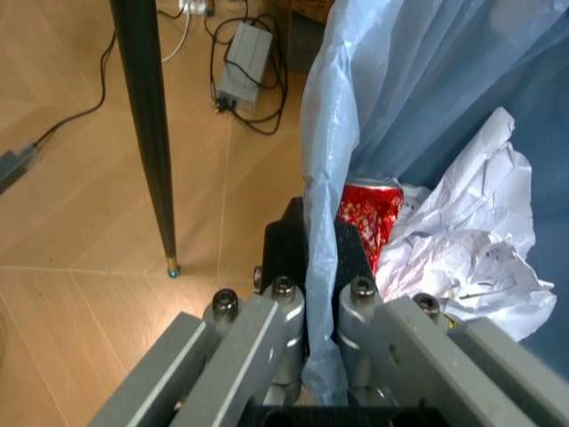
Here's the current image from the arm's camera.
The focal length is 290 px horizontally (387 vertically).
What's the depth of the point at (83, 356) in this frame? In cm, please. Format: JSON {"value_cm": 69.9}
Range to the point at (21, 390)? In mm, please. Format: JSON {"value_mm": 661}
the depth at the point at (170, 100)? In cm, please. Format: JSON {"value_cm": 95.6}
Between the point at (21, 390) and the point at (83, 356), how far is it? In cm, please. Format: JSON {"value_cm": 12.9}
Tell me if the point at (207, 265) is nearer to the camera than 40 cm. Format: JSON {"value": false}
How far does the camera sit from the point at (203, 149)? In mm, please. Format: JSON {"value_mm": 918}
